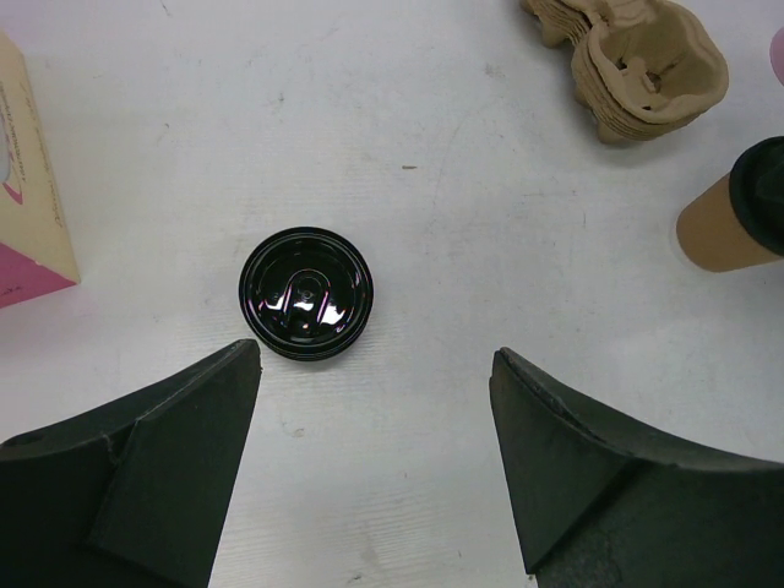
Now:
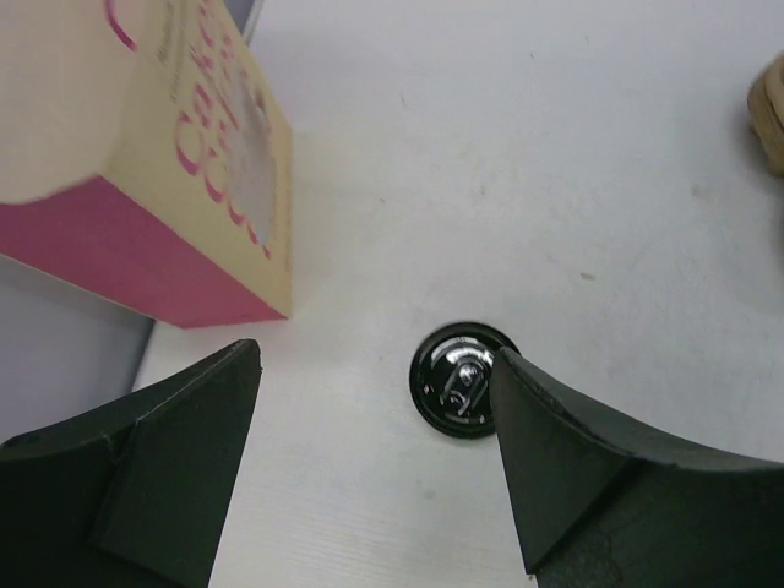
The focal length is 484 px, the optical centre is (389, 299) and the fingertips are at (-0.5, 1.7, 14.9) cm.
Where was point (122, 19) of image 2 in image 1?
out of view
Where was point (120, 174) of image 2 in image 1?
out of view
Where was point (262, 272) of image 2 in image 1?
[25, 229]
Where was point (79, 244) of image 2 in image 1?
out of view
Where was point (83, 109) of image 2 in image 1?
out of view
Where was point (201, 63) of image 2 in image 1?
out of view
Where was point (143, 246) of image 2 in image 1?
out of view
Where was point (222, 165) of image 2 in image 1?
out of view
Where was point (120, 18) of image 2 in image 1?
out of view
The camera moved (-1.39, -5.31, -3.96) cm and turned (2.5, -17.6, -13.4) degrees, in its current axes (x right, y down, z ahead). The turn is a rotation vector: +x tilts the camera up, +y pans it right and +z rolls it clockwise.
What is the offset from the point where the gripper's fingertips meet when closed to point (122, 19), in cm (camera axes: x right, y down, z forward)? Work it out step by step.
Same point in image 1: out of view, so can't triangulate
Depth by eye ≈ 21.2 cm
Right of the camera ≈ -11.9 cm
Down from the camera ≈ -12.5 cm
Offset = (right, down, depth) - fingertips = (-11.9, -12.5, 21.2) - (-0.5, 1.7, 14.9) = (-11.4, -14.2, 6.3) cm
Between the fingers? no
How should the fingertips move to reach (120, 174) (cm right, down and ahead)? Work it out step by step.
Same point in image 1: out of view, so can't triangulate
Depth by eye ≈ 20.5 cm
Right of the camera = (x - centre x) · depth / focal length = (120 - 389) · 20.5 / 484 = -11.4 cm
Down from the camera = (y - centre y) · depth / focal length = (174 - 299) · 20.5 / 484 = -5.3 cm
Offset = (right, down, depth) - fingertips = (-11.4, -5.3, 20.5) - (-0.5, 1.7, 14.9) = (-10.9, -7.0, 5.6) cm
Between the fingers? no
